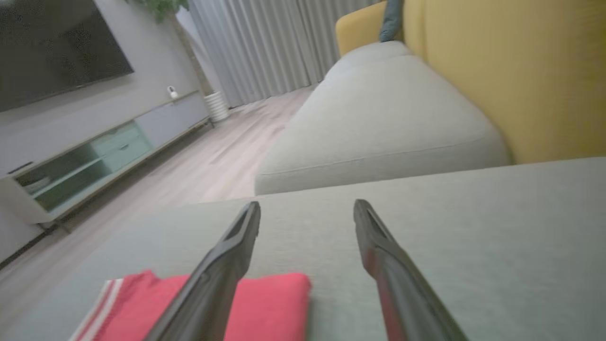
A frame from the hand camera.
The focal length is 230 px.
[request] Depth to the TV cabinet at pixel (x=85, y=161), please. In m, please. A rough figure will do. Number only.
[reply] 1.79
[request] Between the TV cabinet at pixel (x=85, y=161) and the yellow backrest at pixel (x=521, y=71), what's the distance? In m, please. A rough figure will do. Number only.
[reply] 2.52
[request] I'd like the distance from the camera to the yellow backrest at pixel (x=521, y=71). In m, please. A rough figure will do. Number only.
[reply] 0.38
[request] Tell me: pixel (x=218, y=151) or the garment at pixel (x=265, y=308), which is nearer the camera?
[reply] garment at pixel (x=265, y=308)
